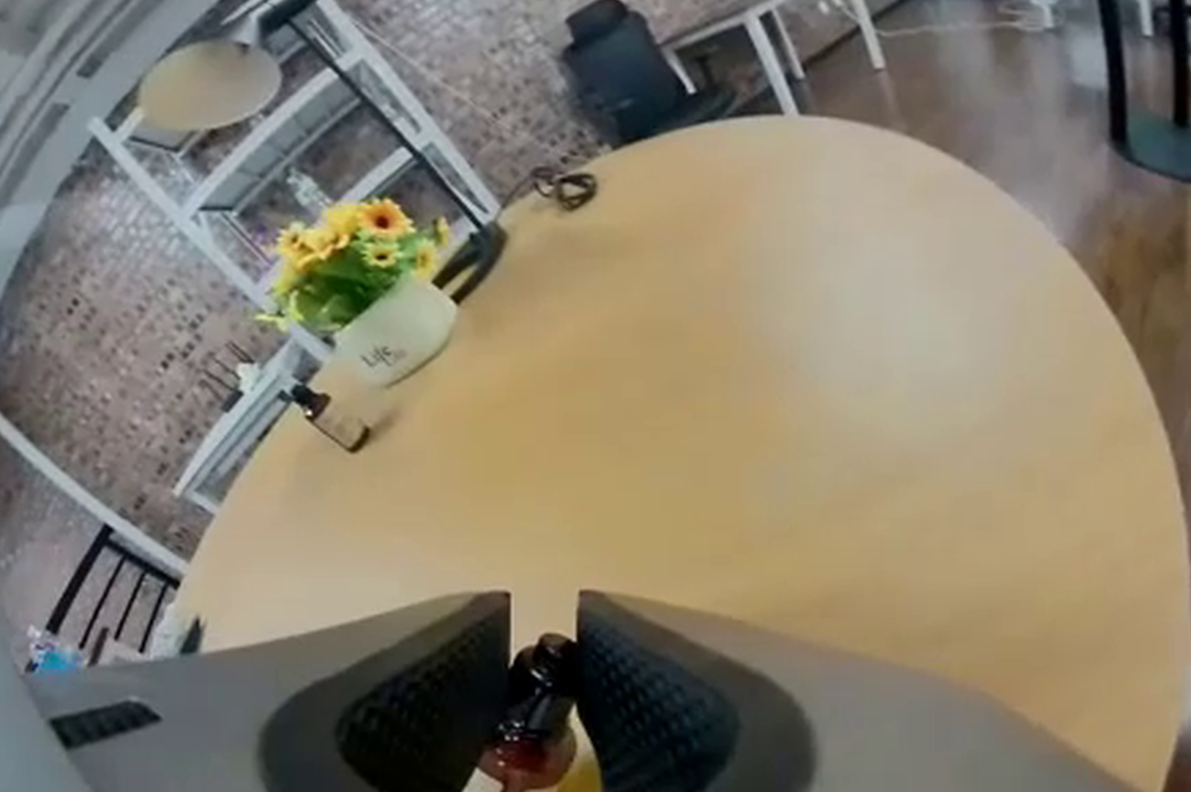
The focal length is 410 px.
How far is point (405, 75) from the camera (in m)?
1.80
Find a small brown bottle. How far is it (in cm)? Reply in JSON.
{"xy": [348, 432], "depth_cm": 36.1}
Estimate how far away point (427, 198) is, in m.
2.10
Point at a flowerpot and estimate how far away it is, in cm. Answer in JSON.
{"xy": [402, 331], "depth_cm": 39.3}
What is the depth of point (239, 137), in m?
1.62
